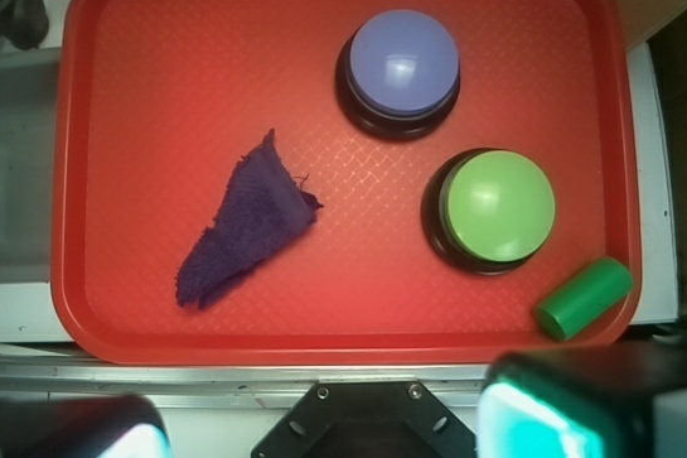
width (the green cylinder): 3 centimeters
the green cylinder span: 7 centimeters
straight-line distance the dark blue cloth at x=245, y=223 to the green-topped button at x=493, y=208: 16 centimeters
